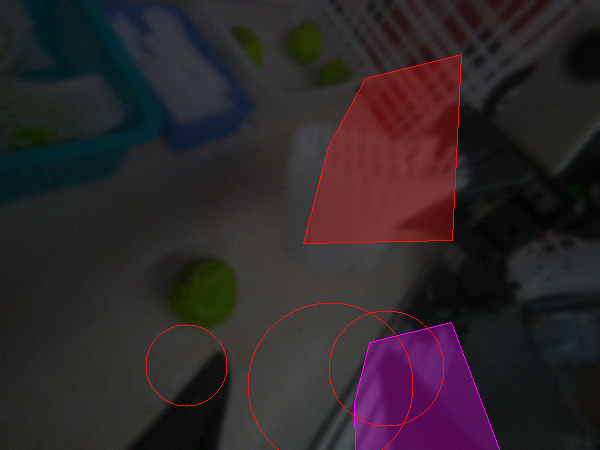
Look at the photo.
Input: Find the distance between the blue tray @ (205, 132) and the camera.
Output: Approximately 360 millimetres.
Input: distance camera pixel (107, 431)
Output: I'd estimate 230 millimetres.
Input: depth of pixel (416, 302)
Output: Its depth is about 474 millimetres.
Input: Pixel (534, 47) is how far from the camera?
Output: 494 millimetres or so.
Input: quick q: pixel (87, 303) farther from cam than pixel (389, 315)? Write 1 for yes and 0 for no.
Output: 0
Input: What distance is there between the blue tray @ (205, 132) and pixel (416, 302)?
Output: It comes to 453 millimetres.
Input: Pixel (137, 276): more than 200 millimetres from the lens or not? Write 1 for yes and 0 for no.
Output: 1
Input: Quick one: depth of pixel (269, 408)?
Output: It's roughly 299 millimetres from the lens.
